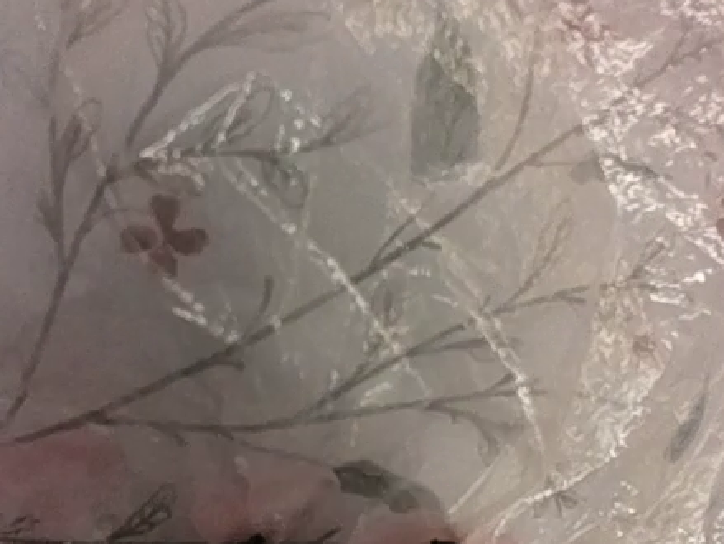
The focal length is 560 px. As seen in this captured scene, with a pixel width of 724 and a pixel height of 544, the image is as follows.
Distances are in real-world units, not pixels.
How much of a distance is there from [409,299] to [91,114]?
59 millimetres

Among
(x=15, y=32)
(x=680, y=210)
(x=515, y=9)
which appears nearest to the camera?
(x=15, y=32)

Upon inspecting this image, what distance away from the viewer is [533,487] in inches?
4.37

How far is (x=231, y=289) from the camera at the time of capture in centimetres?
8.5

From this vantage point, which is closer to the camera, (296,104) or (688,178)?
(296,104)

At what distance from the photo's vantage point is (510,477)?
0.355 feet

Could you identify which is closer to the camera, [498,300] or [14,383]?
[14,383]

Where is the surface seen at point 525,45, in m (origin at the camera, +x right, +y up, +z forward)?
(0.030, 0.042, 0.095)

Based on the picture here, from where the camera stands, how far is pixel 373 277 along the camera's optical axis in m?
0.092

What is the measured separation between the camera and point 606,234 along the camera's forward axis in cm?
10.7

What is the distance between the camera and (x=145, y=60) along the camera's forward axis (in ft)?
0.248

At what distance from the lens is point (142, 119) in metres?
0.077

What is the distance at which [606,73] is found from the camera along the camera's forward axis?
10.2 cm

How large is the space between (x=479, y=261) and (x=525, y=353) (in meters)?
0.021

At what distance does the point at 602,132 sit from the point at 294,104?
0.061 meters

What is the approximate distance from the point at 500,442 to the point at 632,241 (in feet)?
0.164

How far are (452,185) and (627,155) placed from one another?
4.2 centimetres

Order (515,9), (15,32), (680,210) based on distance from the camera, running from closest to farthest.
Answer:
(15,32), (515,9), (680,210)

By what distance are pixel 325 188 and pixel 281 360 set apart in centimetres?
2.8

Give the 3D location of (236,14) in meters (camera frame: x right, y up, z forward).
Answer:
(-0.019, 0.040, 0.079)

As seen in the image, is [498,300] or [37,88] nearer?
[37,88]

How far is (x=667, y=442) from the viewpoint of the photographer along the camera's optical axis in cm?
12.4

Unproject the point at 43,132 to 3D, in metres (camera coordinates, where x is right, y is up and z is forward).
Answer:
(-0.047, 0.021, 0.072)
